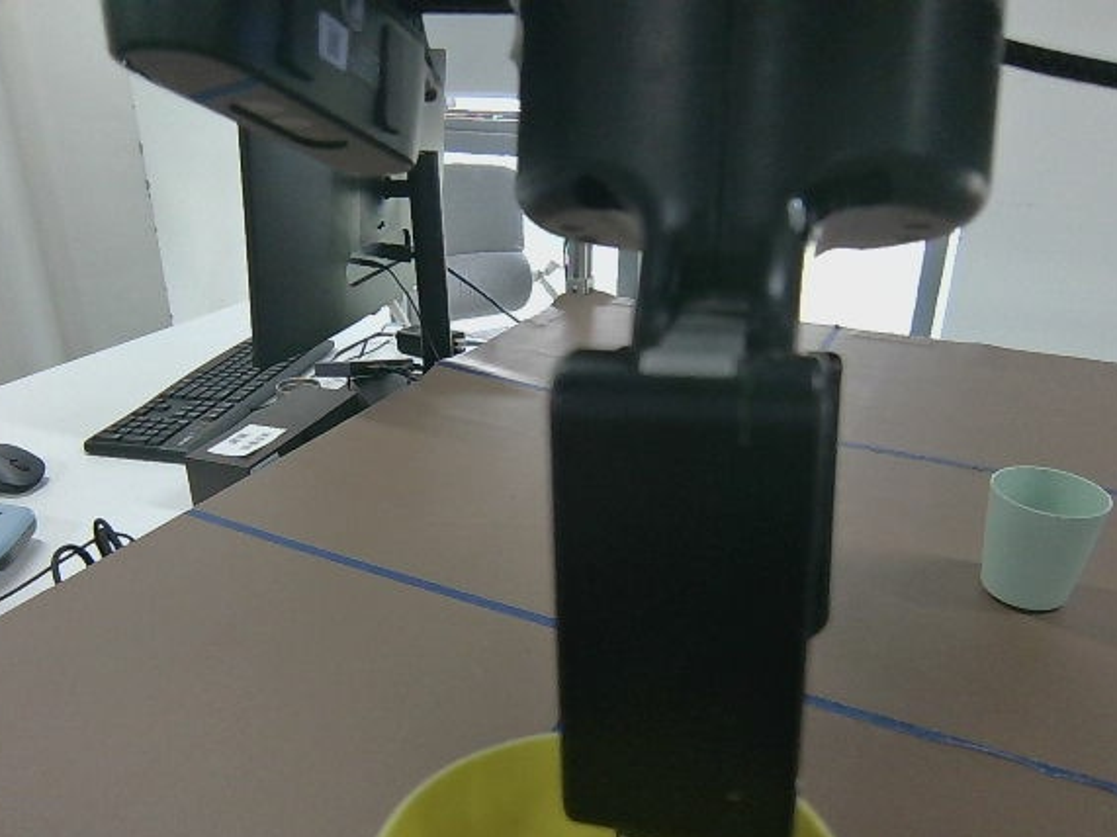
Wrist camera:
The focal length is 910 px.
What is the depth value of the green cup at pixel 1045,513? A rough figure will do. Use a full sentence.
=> From where the picture was taken, the green cup at pixel 1045,513 is about 66 centimeters away.
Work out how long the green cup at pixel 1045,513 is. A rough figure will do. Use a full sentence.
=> The overall length of the green cup at pixel 1045,513 works out to 11 centimeters.
